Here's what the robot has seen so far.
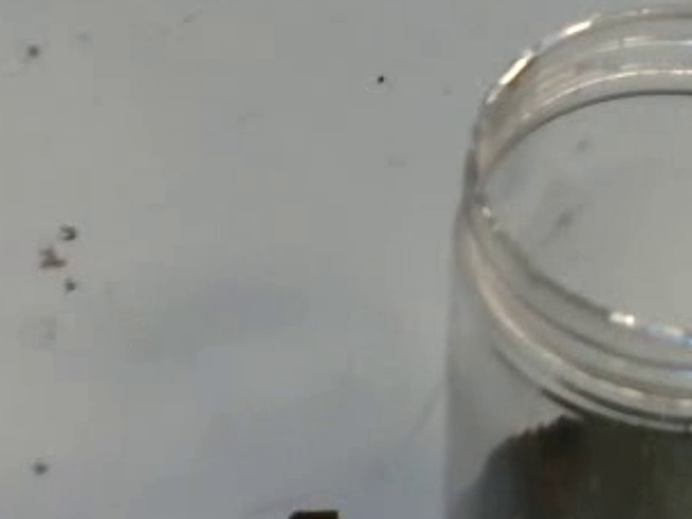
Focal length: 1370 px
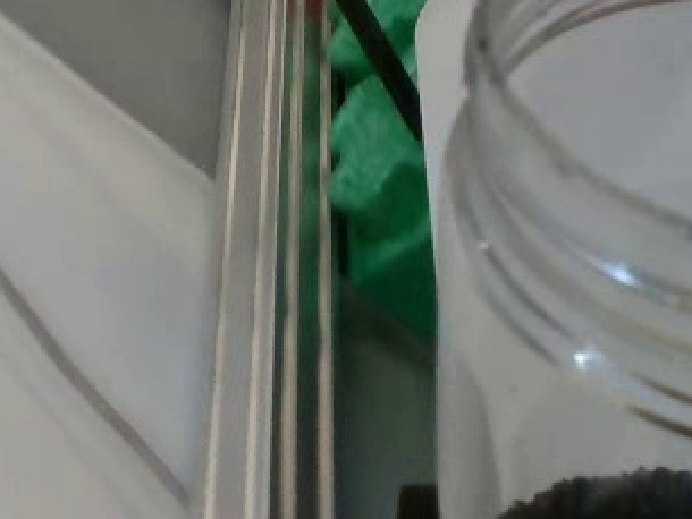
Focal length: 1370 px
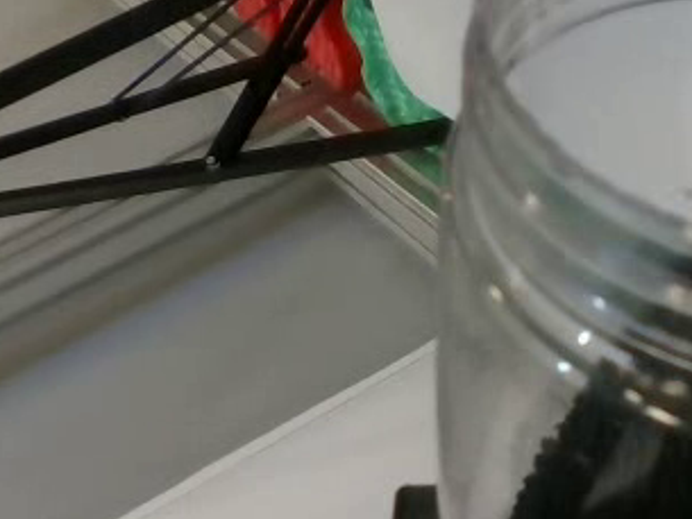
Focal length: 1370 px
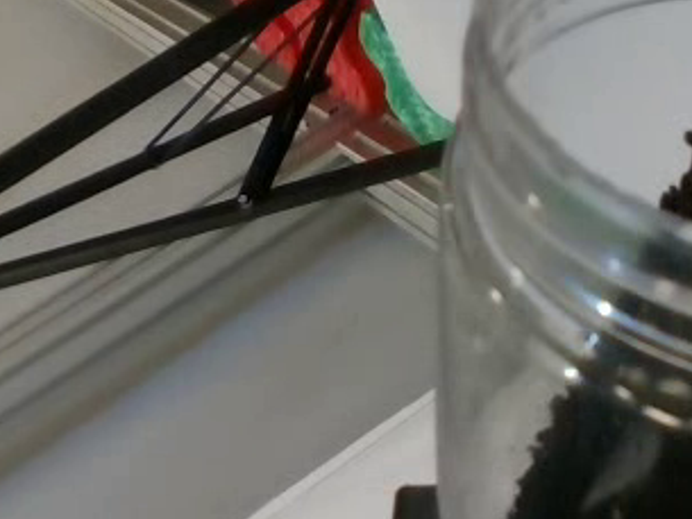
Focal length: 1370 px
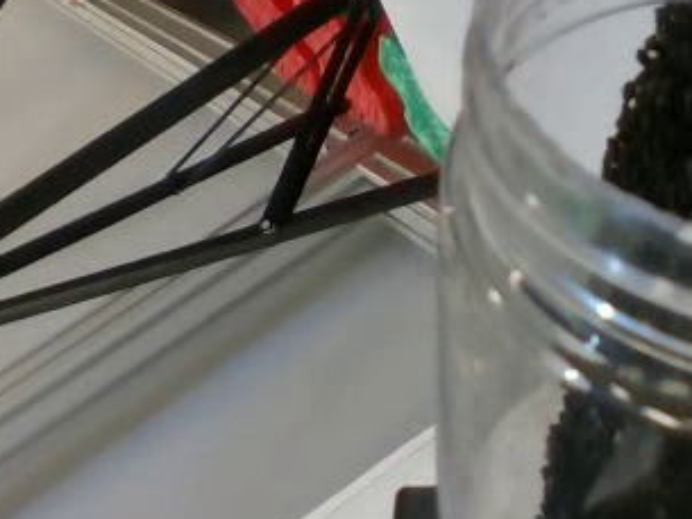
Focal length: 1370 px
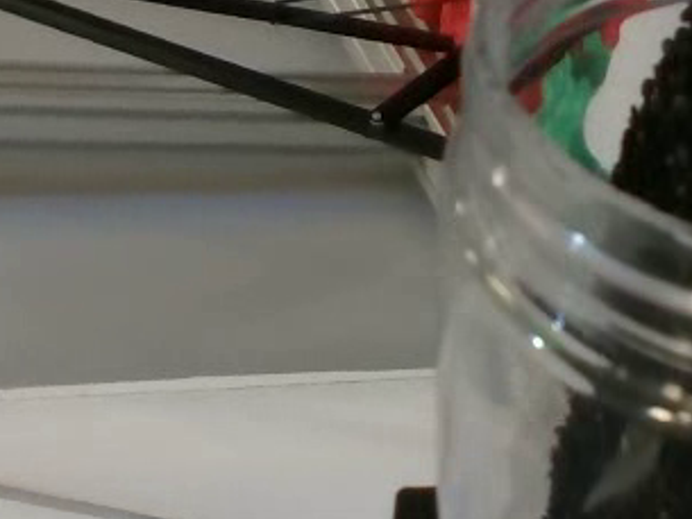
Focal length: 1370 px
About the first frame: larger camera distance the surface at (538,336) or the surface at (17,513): the surface at (17,513)
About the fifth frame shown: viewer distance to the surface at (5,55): 204.9 cm
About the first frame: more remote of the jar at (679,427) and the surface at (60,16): the surface at (60,16)
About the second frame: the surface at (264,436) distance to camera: 71.6 cm
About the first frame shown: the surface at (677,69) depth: 20.3 cm
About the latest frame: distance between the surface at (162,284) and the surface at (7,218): 13.5 cm
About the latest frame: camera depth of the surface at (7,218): 106.2 cm
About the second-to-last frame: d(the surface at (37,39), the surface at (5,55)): 5.2 cm
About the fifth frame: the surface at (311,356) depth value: 110.9 cm
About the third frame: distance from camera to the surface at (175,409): 101.3 cm
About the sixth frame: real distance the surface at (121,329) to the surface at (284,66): 39.4 cm
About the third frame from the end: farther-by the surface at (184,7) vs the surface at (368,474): 69.2 cm
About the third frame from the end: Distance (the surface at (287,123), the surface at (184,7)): 77.3 cm
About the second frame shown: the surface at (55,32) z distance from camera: 91.4 cm
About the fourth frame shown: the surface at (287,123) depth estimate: 89.1 cm
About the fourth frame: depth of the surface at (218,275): 117.1 cm
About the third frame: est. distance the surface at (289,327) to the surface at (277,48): 24.1 cm
